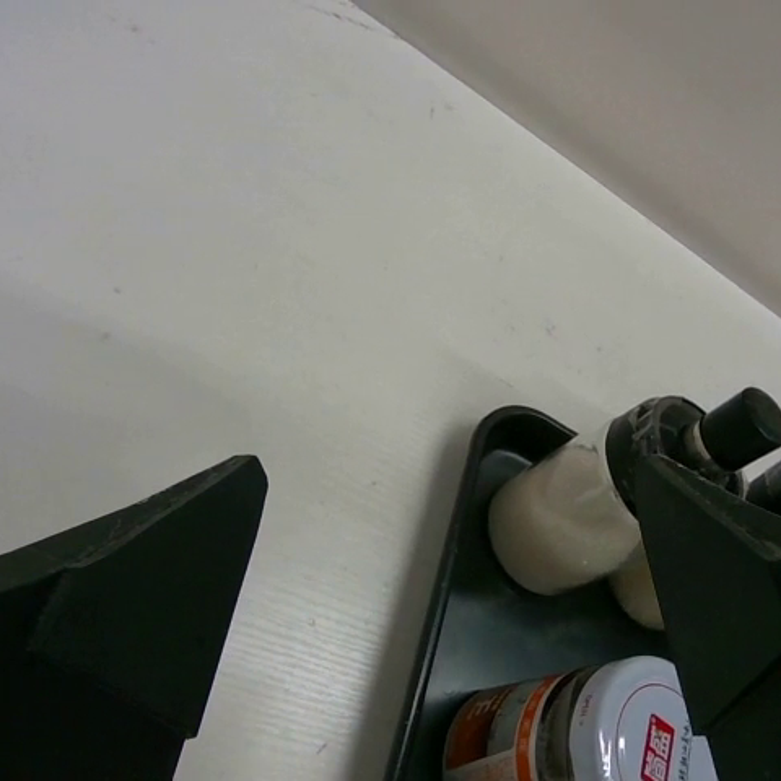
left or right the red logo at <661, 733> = right
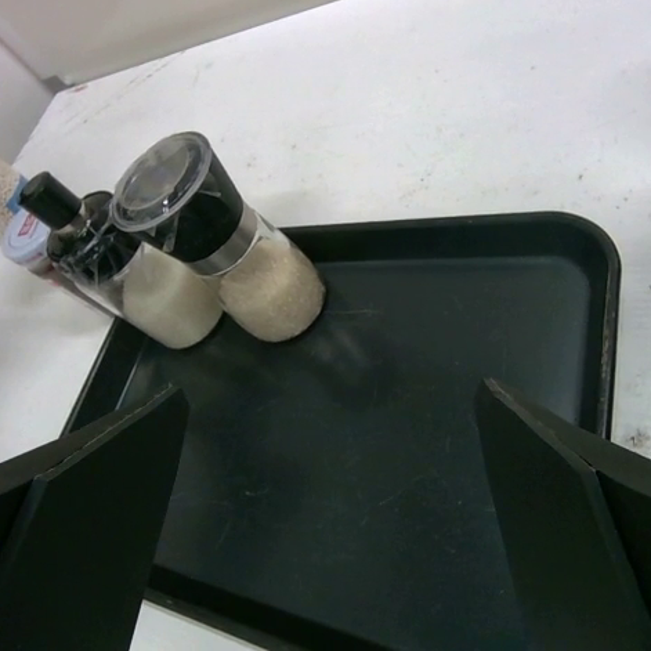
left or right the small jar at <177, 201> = left
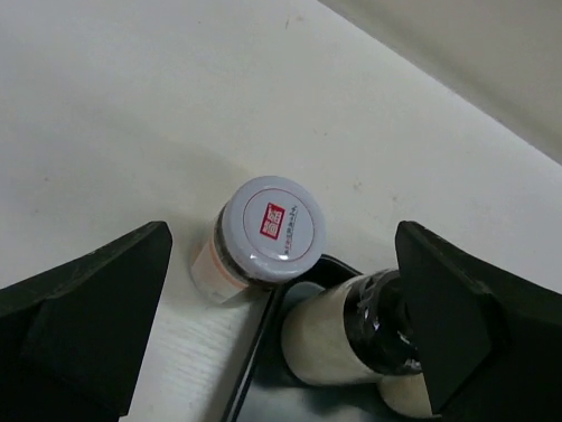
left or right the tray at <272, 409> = left
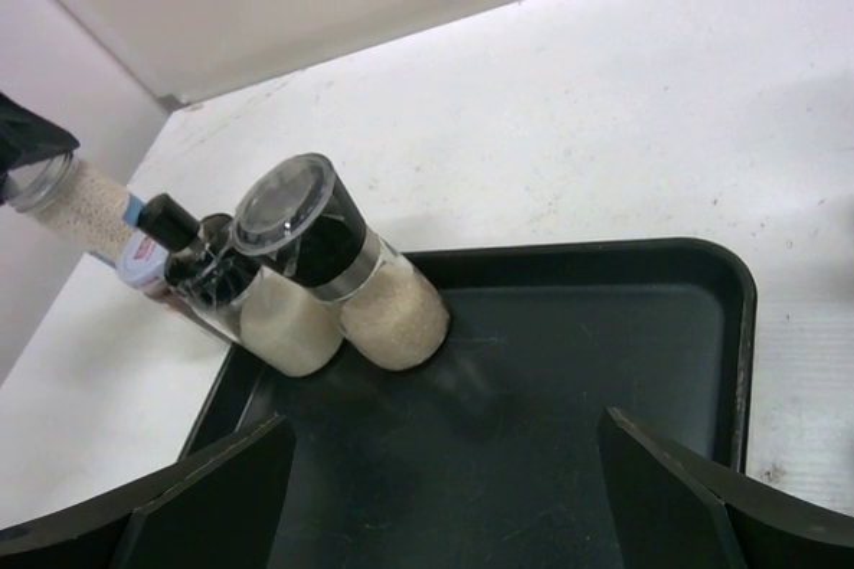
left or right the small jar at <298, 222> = left
